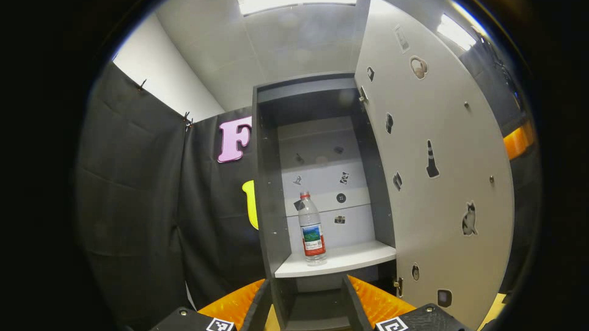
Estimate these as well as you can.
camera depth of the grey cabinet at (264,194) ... 57 cm
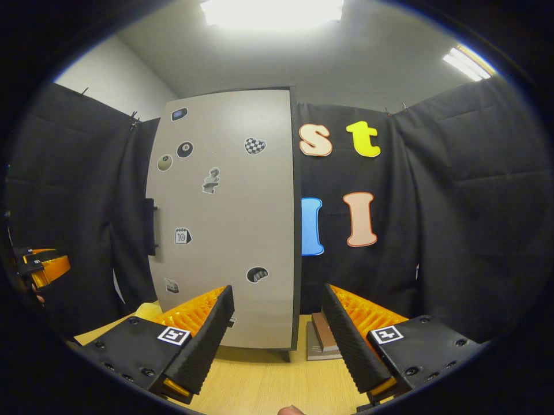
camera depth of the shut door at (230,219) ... 36 cm
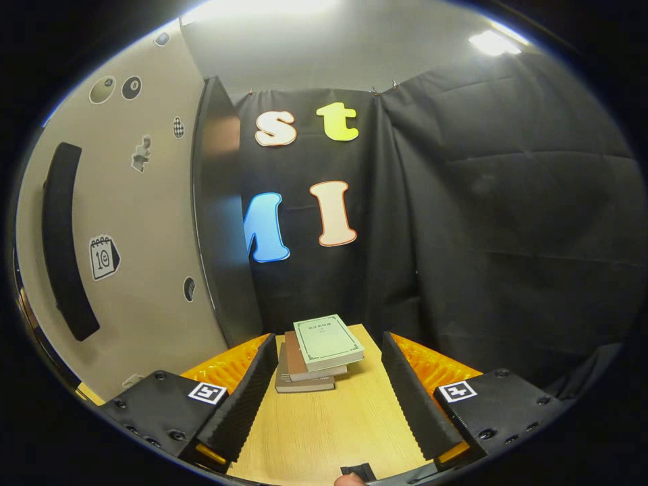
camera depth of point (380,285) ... 85 cm
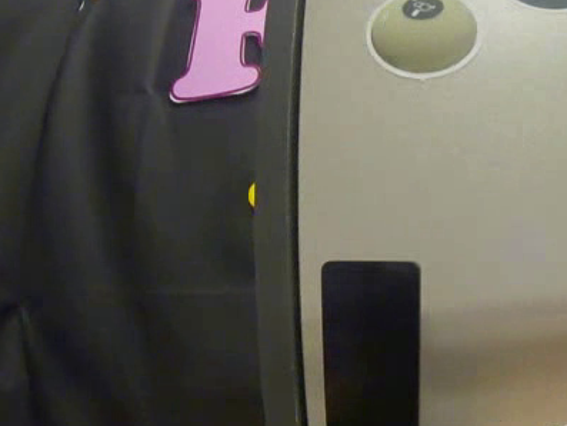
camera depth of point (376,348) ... 15 cm
